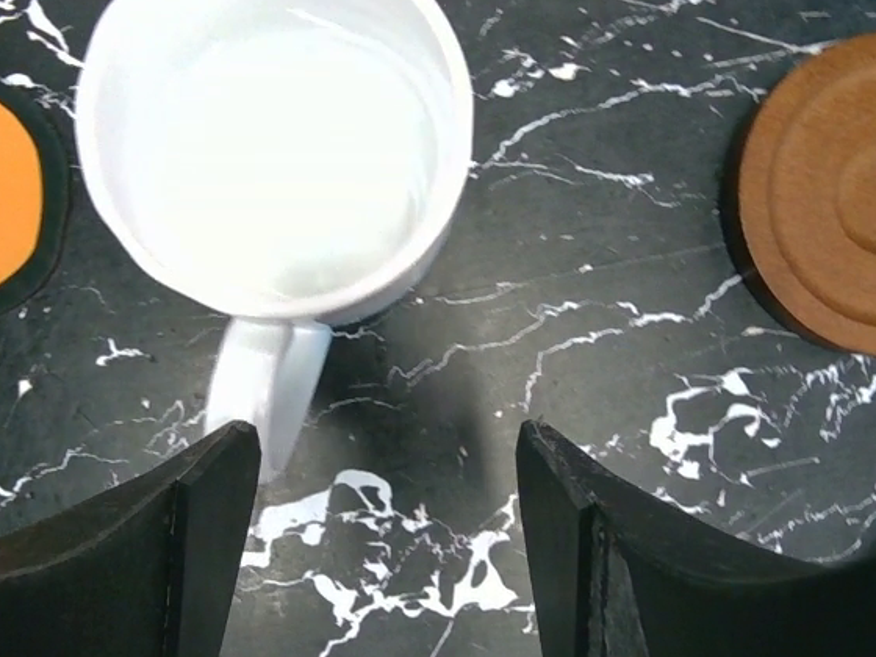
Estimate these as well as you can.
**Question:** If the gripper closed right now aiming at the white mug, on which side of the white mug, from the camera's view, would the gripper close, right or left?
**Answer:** Right.

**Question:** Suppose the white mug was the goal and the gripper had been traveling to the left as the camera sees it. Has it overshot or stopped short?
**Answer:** Stopped short.

